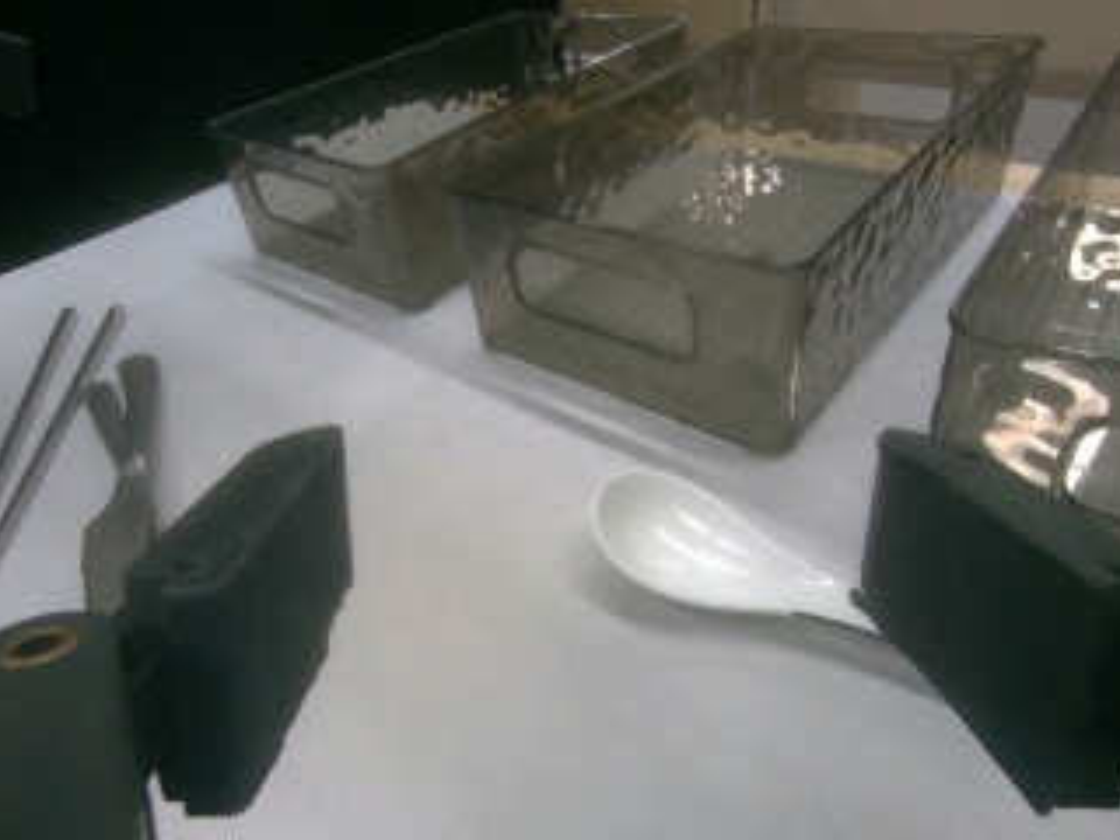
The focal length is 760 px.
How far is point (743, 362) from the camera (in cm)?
25.3
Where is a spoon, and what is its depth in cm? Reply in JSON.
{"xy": [680, 544], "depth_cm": 23.8}
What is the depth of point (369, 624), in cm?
23.8
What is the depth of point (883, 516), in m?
0.09
